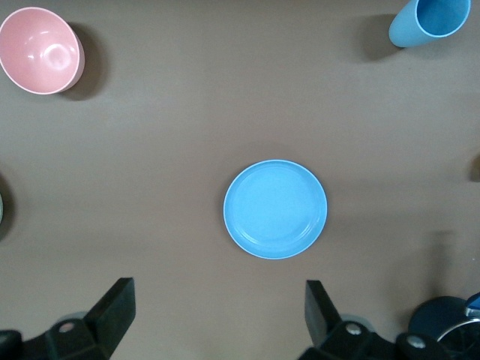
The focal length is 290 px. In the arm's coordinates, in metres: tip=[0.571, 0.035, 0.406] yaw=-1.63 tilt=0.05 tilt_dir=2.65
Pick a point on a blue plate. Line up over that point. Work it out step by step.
Blue plate: at (275, 200)
Going straight down, the gripper lands at: (238, 180)
Error right in the image ≈ 0.073 m
Error up in the image ≈ -0.043 m
Image right, in the arm's axes = (cos(yaw), sin(yaw)) = (cos(-1.63), sin(-1.63)) = (-0.059, -0.998)
Image up, in the arm's axes = (-sin(yaw), cos(yaw)) = (0.998, -0.059)
Move = error right × image right + error up × image up = 0.073 × (-0.059, -0.998) + (-0.043) × (0.998, -0.059) = (-0.047, -0.070) m
Target = tip + move = (0.571, 0.035) + (-0.047, -0.070) = (0.524, -0.035) m
Distance to move = √((-0.047)² + (-0.070)²) = 0.084 m
Already lined up (within 0.02 m)? 0.084 ≥ 0.02, so no
